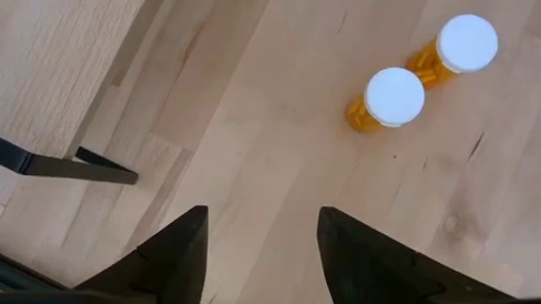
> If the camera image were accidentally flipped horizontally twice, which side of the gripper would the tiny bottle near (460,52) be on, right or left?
right
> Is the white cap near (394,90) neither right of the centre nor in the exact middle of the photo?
no
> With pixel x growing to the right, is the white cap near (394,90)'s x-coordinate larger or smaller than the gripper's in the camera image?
larger
